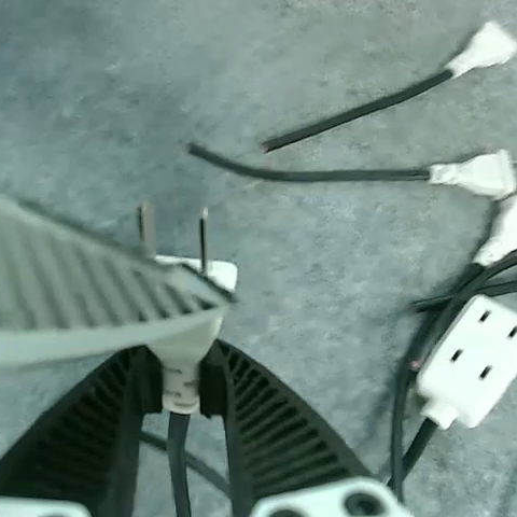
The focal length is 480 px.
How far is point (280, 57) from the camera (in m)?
0.26
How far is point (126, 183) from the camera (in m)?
0.23
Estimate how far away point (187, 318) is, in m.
0.10
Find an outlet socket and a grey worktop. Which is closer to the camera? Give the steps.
Outlet socket: at (477, 360), depth ~ 19.9 cm
Grey worktop: at (26, 86), depth ~ 24.4 cm
Compare the depths: 19.9 < 24.4
Closer to the camera: outlet socket
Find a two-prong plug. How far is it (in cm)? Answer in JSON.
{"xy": [183, 386], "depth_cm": 12.0}
